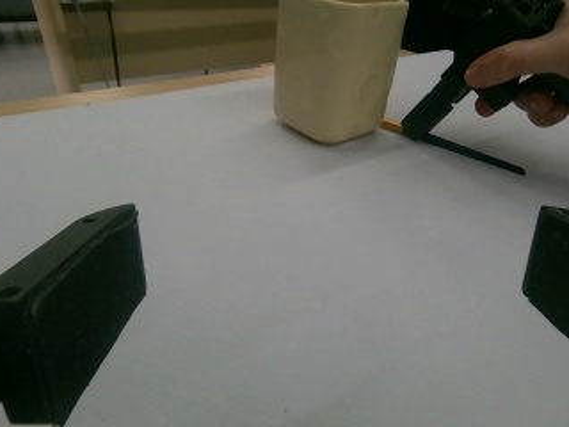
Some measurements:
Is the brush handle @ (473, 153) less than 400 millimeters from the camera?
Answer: Yes
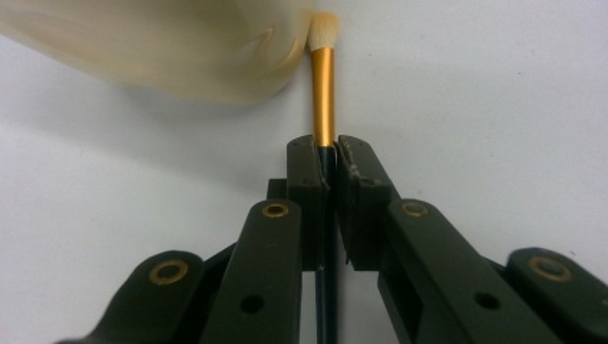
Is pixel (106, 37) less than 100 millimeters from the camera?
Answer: Yes
